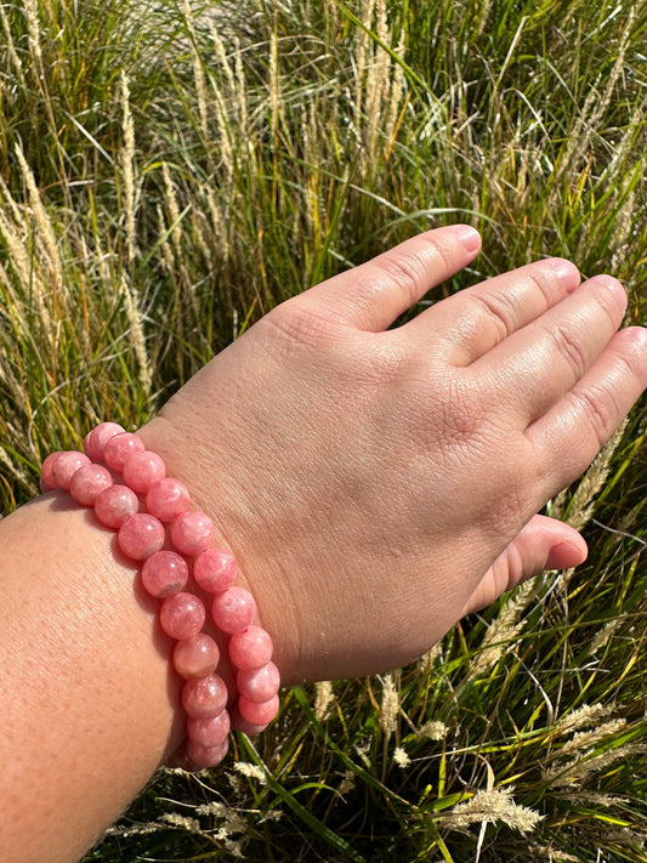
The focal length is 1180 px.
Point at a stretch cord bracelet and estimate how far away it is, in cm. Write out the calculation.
Pixel: (171, 578)
Endpoints: (96, 427), (256, 731)
Span in pixels = sqrt((256 - 96)**2 + (731 - 427)**2) = 344 px
True span ~ 6.3 cm
Distance from the camera = focal length * true span / span in pixels = 1180 * 6.3 / 344 = 21.6 cm
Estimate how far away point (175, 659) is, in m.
0.212
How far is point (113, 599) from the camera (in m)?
0.211
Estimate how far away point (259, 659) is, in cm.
21.6
